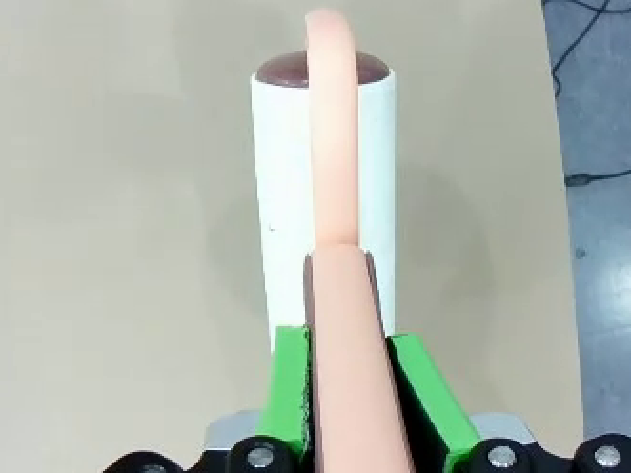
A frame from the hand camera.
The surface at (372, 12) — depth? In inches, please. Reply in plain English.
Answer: About 11 inches.
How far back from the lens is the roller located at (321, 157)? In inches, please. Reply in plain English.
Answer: Close to 7 inches.
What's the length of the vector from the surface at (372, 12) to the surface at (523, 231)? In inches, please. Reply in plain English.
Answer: Around 4 inches.
